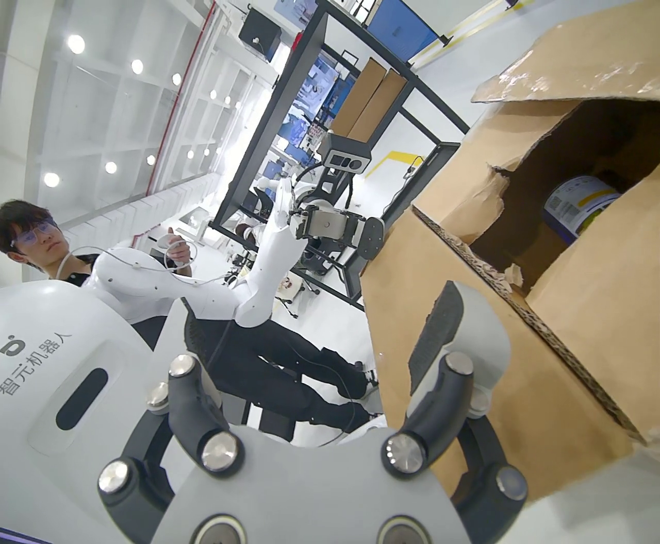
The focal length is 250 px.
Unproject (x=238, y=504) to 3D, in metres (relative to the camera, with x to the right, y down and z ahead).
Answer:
(-0.019, 0.051, 0.051)

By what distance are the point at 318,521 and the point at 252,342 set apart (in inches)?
35.85

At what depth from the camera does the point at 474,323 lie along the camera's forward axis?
7.4 cm

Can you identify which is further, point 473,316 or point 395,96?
point 395,96

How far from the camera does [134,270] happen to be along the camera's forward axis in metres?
0.447

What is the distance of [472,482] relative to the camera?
65mm

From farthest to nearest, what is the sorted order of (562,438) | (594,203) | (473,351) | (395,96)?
(395,96) > (594,203) > (562,438) > (473,351)

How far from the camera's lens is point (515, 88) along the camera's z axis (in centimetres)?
21.7

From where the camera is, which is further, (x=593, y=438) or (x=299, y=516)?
(x=593, y=438)

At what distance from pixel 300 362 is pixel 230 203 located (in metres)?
0.676

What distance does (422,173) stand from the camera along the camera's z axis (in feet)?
3.273

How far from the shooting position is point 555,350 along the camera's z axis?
117 mm

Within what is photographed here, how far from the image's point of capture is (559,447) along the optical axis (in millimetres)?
99

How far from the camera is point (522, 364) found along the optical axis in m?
0.127

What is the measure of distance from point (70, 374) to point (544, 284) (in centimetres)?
41.5

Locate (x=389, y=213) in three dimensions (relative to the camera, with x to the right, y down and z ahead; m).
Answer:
(0.252, -0.218, 1.054)

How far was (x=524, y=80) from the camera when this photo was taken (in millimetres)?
215

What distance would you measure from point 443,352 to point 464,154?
10.27 inches

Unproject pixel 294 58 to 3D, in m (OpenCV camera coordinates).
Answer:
(-0.102, -0.611, 0.711)

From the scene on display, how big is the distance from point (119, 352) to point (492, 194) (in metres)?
0.429

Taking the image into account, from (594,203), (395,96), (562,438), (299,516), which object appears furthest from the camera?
(395,96)

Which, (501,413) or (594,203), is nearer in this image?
(501,413)

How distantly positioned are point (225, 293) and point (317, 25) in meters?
0.782
